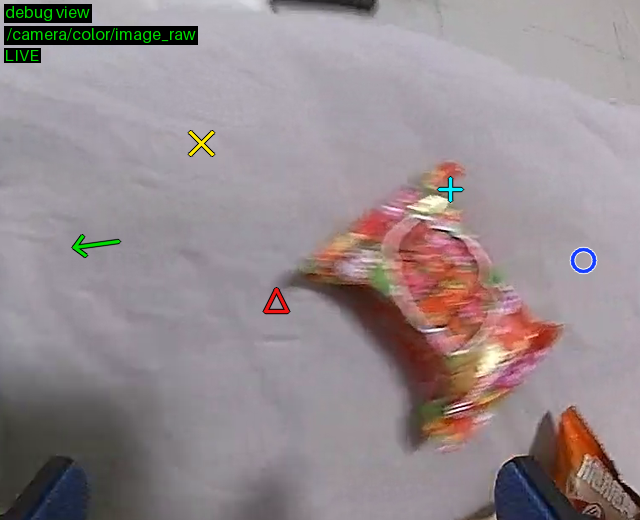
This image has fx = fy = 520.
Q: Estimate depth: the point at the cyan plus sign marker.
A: About 29.2 cm
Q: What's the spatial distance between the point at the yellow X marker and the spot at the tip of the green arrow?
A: About 8.8 cm
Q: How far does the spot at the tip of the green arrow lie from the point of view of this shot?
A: About 25.4 cm
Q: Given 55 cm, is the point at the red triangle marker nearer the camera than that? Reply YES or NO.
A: YES
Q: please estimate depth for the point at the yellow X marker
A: About 26.9 cm
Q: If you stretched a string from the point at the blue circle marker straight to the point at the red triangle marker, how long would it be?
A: About 19.9 cm
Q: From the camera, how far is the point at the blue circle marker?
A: About 30.7 cm
